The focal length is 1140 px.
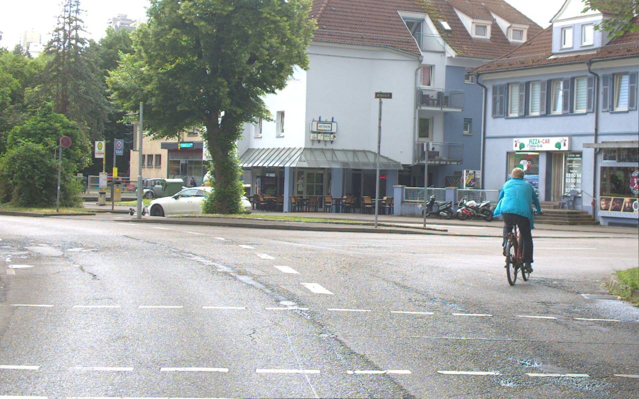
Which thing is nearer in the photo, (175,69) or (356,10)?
(175,69)

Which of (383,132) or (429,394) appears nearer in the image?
(429,394)

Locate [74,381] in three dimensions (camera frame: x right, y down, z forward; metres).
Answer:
(-1.75, 1.33, 8.21)

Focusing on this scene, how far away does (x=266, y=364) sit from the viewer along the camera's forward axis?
359 inches

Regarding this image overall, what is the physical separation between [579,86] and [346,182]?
13.8 metres

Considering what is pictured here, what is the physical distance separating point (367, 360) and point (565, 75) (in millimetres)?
45072

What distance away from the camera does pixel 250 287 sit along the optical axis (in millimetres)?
15277

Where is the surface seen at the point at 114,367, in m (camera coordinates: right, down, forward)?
(-1.57, 1.33, 8.84)

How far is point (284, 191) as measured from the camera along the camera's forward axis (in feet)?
215

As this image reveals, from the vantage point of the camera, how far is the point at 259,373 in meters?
8.78

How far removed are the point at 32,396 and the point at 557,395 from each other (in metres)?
3.68

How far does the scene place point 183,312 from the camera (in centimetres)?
1233

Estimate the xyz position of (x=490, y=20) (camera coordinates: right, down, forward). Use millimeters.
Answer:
(9764, -9831, 64490)

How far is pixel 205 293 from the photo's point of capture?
14.3 metres

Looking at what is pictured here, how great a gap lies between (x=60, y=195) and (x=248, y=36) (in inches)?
456

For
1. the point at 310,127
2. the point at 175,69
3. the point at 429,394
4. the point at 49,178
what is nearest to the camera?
the point at 429,394

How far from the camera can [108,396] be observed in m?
7.67

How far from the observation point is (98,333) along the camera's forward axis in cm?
1070

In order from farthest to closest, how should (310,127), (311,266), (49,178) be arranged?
(310,127) > (49,178) > (311,266)

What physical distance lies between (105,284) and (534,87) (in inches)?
1640

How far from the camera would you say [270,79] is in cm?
4103

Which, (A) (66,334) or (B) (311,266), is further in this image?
(B) (311,266)

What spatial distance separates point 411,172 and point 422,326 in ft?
172
